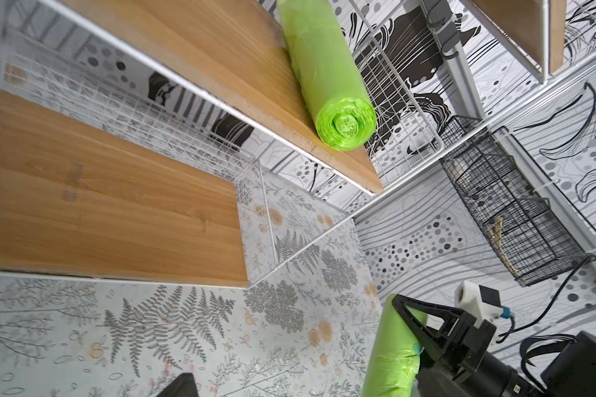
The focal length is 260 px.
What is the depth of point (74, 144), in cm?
30.8
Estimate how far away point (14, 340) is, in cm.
21.5
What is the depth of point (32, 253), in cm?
23.9
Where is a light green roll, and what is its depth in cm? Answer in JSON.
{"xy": [333, 89], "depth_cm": 19.2}
